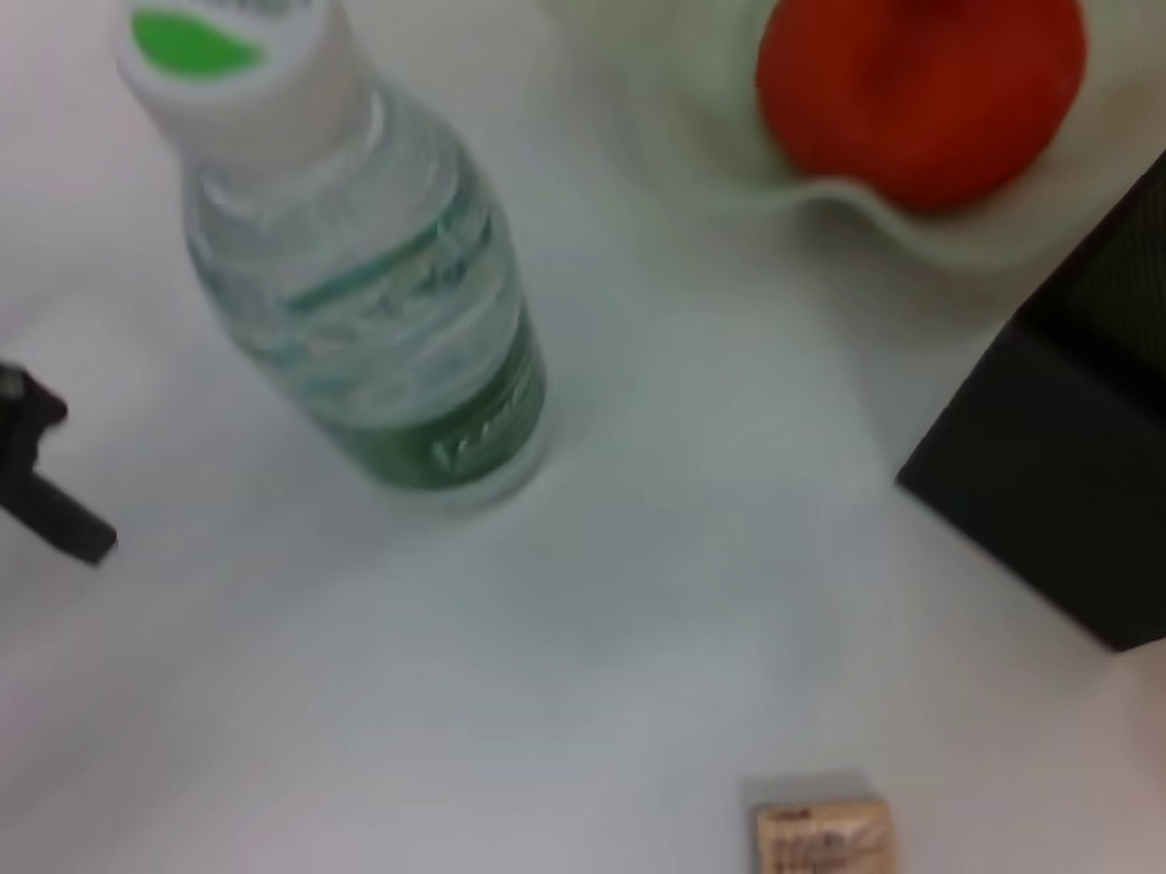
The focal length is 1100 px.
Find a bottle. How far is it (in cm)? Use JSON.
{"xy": [363, 310], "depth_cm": 19.6}
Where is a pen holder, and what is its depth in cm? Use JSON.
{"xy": [1077, 457], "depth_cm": 22.1}
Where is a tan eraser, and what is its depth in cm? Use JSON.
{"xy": [824, 834], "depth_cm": 26.7}
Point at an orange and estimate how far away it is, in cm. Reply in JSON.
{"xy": [922, 91], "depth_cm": 29.2}
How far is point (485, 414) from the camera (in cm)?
24.8
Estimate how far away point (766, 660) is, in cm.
29.2
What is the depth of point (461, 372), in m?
0.23
